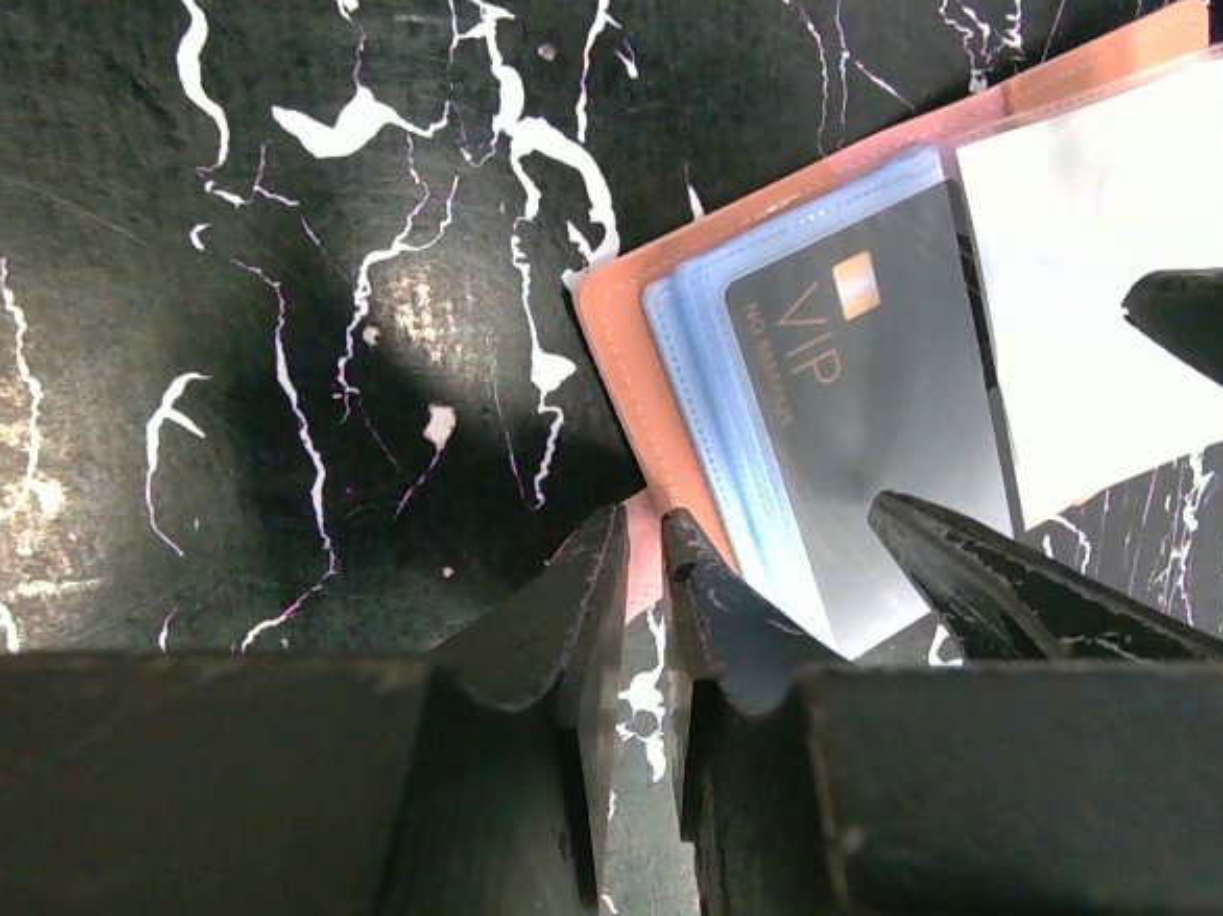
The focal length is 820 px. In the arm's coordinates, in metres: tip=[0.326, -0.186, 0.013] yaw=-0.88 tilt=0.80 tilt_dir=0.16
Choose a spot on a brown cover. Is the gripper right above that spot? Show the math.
Brown cover: at (1169, 34)
Going straight down, the gripper lands at: (625, 519)
Offset right in the picture ≈ 0.122 m
Offset up in the picture ≈ 0.099 m
Picture right, in the arm's axes = (cos(yaw), sin(yaw)) = (cos(-0.88), sin(-0.88)) = (0.637, -0.771)
Picture up, in the arm's axes = (-sin(yaw), cos(yaw)) = (0.771, 0.637)
Move = offset right · picture right + offset up · picture up = 0.122 · (0.637, -0.771) + 0.099 · (0.771, 0.637) = (0.154, -0.031) m
New position = tip + move = (0.326, -0.186) + (0.154, -0.031) = (0.480, -0.217) m
Length of the move = √(0.154² + (-0.031)²) = 0.157 m
Lined up (within 0.02 m)? 0.157 ≥ 0.02, so no
